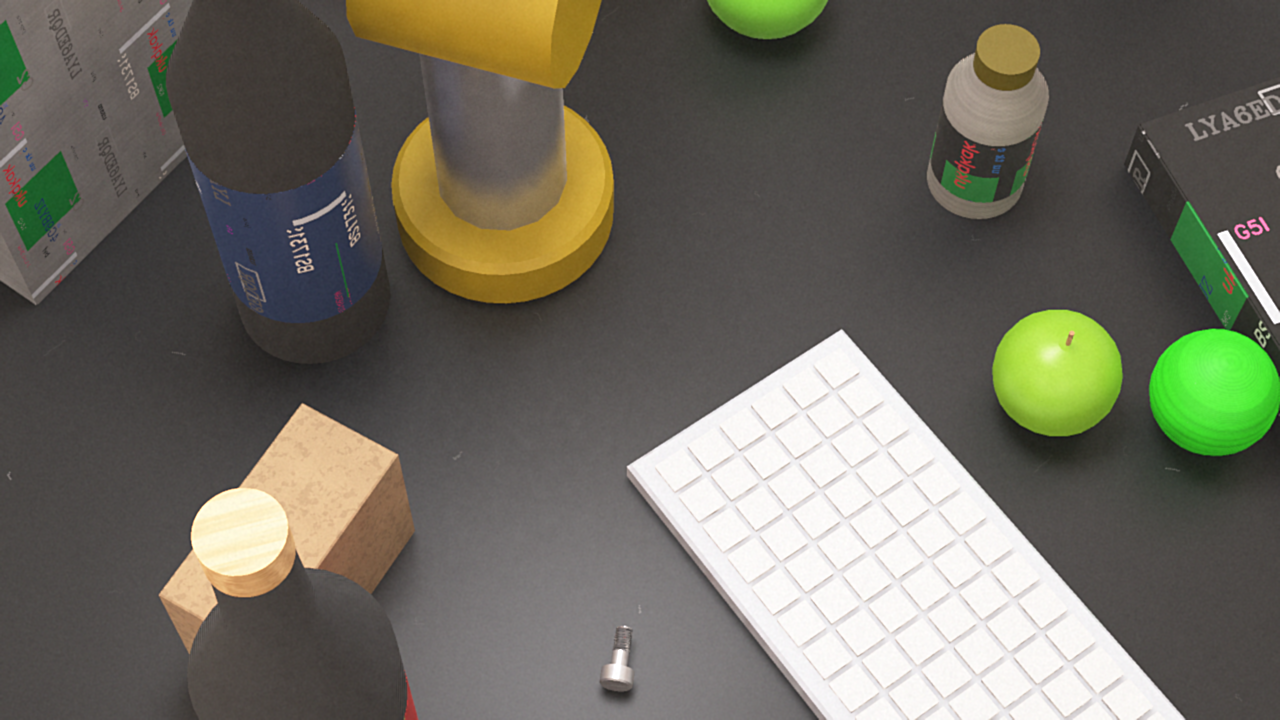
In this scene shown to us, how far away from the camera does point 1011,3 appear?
1126 mm

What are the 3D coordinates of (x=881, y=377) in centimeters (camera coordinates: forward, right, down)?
(99.5, 11.7, 0.9)

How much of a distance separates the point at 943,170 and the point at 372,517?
1.133 ft

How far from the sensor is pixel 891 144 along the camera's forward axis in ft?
3.54

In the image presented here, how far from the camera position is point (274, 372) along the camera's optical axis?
39.81 inches

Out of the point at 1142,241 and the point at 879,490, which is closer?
the point at 879,490

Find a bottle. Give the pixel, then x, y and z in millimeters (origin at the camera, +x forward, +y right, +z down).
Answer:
[989, 125], at (990, 169, -113)

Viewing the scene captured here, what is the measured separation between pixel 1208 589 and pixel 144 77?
0.57m

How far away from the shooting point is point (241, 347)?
1018 millimetres

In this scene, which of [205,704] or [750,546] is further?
[750,546]

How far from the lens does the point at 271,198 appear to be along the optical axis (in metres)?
0.89

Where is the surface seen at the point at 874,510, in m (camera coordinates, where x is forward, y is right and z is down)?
(0.957, 0.110, 0.070)

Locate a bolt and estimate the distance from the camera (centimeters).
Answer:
(618, 667), 92.0 centimeters

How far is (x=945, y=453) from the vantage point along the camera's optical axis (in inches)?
38.38

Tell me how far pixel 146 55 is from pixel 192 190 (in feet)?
0.30

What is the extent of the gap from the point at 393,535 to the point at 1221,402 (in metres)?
0.39

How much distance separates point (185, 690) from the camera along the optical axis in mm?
930

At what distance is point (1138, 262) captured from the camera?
1.04 m

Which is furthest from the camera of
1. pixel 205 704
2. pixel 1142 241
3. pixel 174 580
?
pixel 1142 241
